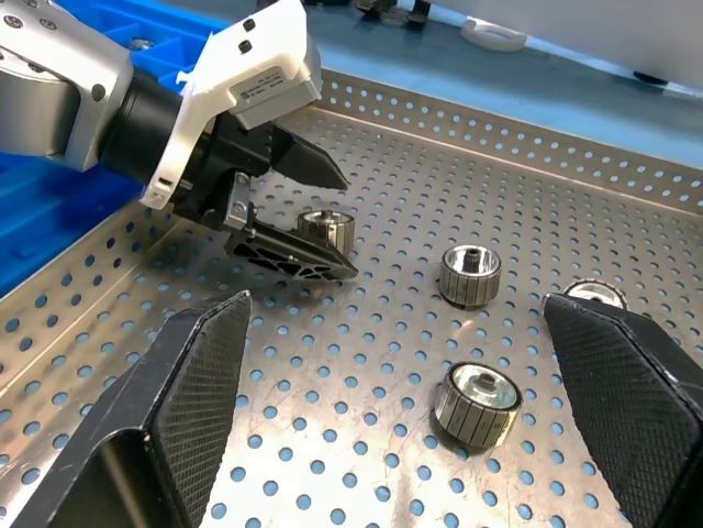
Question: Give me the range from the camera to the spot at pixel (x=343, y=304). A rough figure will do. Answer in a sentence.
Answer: The camera is 0.26 meters from the spot at pixel (x=343, y=304).

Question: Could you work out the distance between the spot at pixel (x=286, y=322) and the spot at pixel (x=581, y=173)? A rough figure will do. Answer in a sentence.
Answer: My estimate is 0.32 meters.

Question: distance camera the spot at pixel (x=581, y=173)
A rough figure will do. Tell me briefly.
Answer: Approximately 0.40 meters.

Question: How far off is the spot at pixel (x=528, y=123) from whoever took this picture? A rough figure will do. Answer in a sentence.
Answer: That's 0.38 meters.

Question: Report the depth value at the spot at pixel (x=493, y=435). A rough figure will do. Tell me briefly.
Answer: Roughly 0.19 meters.

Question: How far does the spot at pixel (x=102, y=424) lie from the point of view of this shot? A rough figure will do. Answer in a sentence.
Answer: It's 0.06 meters away.

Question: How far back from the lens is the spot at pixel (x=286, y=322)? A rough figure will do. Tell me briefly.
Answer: About 0.24 meters.

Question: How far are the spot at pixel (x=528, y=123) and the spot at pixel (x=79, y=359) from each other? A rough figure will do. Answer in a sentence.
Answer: It's about 0.39 meters.

